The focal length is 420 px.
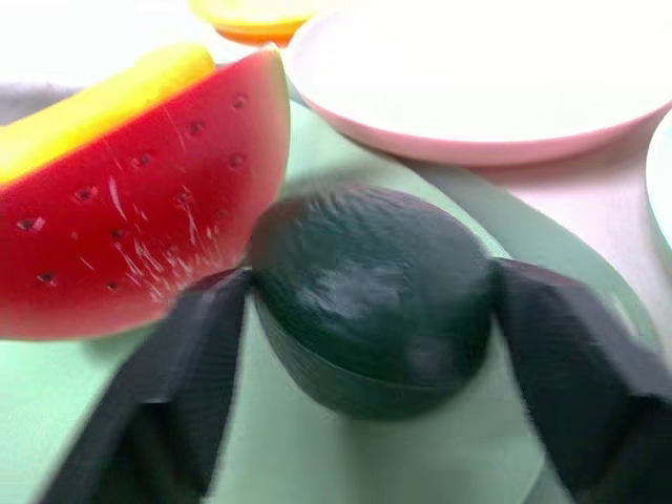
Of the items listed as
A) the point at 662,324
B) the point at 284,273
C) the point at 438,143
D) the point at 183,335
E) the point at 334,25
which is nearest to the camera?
the point at 183,335

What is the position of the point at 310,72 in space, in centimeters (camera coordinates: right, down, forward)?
(-1.1, -10.3, 23.7)

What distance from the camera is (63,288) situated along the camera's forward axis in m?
0.109

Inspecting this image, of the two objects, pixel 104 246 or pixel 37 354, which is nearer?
pixel 104 246

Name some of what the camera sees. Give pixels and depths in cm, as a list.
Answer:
- avocado (373,295): 8.1 cm

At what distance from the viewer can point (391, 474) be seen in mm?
103

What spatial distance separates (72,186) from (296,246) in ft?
0.186

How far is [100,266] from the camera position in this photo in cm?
11.2

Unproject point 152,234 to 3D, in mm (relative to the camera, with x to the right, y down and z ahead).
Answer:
(-51, -5, 119)

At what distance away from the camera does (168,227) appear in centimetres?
12.2

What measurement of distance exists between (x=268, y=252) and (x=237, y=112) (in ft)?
0.174

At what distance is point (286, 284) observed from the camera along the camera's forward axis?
0.089 metres

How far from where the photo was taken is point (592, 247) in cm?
14.6

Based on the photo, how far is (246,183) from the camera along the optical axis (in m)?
0.138

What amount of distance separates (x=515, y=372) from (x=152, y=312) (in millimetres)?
107

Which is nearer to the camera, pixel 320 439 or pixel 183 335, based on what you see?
pixel 183 335

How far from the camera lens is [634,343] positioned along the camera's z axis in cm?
6.4

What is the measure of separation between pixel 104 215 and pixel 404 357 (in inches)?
3.28
